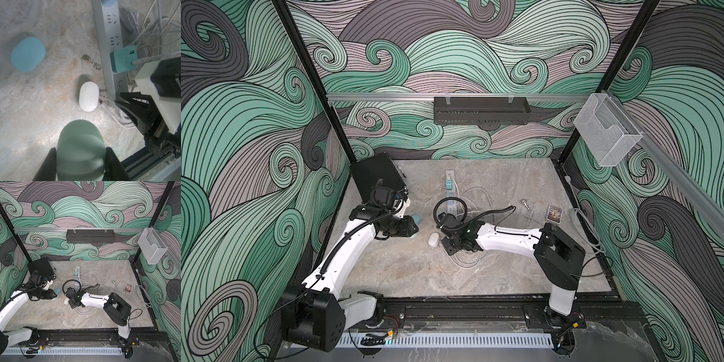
Input: Find the difference in distance from the camera, pixel (104,130) versus pixel (126,66).
Options: 787 mm | 358 mm | 163 mm | 74 mm
Output: 74 mm
Input: What's the z-distance of the green case at (80,159) from the camera?
Options: 43 mm | 78 mm | 141 mm | 257 mm
Output: 78 mm
Input: Of the two, pixel (162,15) and pixel (142,86), which one is farther back?
Options: pixel (142,86) | pixel (162,15)
Output: pixel (162,15)
